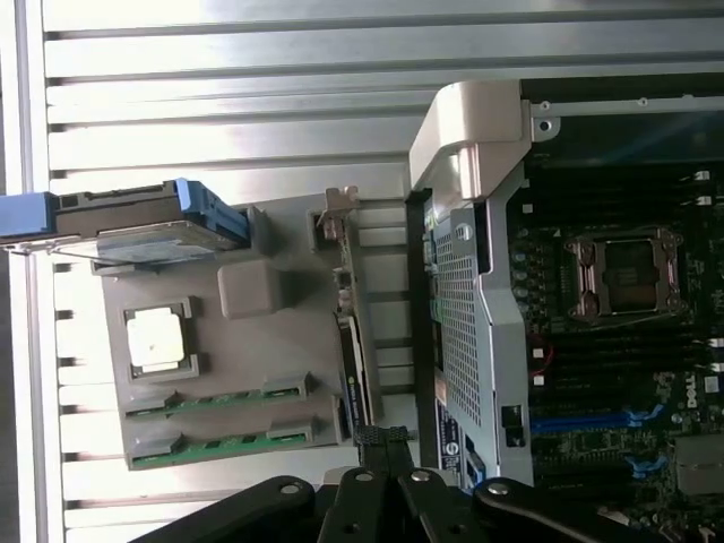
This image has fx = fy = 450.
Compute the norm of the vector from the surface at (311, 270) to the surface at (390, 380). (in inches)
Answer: approx 4.5 inches
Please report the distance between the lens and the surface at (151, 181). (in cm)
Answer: 38.0 centimetres, roughly.
